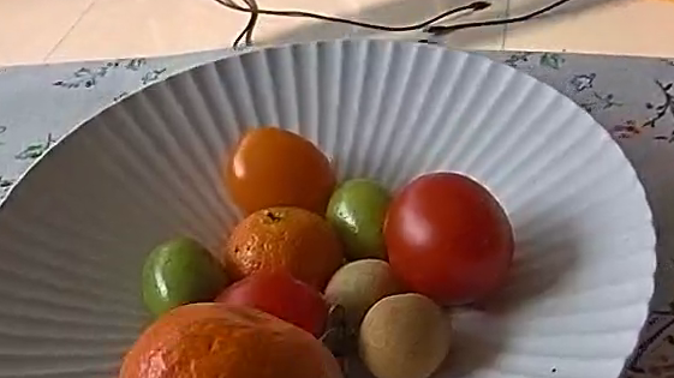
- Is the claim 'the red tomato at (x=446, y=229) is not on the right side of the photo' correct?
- no
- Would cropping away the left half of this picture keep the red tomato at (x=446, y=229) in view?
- yes
